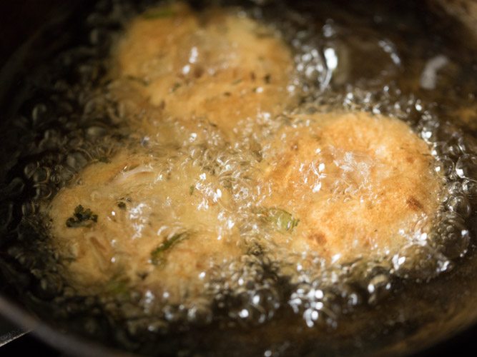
Prompt: To pick up the fried fritter at column 143, row 226, how wide is it across?
Response: approximately 6.4 cm

Prompt: How wide is the green herb piece at column 279, row 218 where the fingers would close on it?
Response: approximately 0.7 cm

Prompt: Roughly how far is the green herb piece at column 279, row 218 from the chopped green chilli at column 166, row 247 in the actual scene?
Response: approximately 4.1 cm

